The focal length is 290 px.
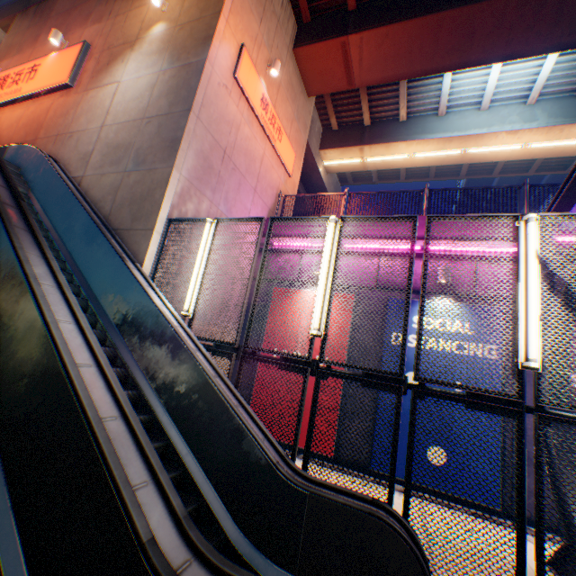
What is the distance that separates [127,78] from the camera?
799 cm

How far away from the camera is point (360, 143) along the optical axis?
50.3 ft

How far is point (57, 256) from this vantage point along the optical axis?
5840mm

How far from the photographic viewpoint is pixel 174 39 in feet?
25.3

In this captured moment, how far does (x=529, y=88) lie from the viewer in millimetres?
12461

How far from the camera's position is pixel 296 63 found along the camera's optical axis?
1159cm

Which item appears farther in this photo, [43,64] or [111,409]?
[43,64]

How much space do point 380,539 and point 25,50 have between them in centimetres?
1843

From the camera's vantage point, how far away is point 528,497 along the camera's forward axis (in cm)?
596

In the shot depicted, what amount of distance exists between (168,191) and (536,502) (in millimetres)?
7411

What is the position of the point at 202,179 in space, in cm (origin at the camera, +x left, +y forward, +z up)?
(210, 711, 268)

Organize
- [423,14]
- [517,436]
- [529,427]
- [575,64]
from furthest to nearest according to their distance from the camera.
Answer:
[575,64], [423,14], [529,427], [517,436]

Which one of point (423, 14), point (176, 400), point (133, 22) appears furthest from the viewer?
point (423, 14)

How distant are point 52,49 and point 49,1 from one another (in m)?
3.82

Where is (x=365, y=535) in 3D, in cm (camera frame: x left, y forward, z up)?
(-78, 287, -246)

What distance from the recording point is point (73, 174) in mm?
7605

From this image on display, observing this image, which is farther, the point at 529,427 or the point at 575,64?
the point at 575,64

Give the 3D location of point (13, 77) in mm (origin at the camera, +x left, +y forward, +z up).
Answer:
(9969, 10477, 7645)

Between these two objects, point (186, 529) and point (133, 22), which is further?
point (133, 22)

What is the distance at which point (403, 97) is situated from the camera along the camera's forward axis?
44.3 feet

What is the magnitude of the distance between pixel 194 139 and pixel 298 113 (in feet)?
23.6

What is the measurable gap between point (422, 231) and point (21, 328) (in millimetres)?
8655

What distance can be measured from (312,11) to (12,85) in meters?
11.4
